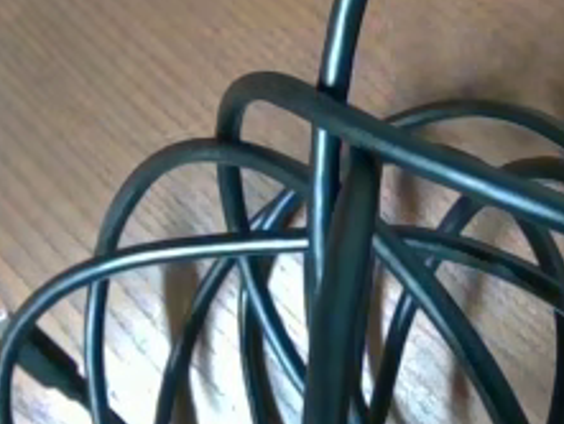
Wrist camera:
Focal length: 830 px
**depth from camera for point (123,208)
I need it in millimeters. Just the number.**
222

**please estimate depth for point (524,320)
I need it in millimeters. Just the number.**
207

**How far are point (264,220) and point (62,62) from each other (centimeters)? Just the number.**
8.3

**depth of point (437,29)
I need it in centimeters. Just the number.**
21.6

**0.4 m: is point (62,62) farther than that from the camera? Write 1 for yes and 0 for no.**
0

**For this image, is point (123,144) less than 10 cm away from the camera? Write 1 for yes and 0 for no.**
0

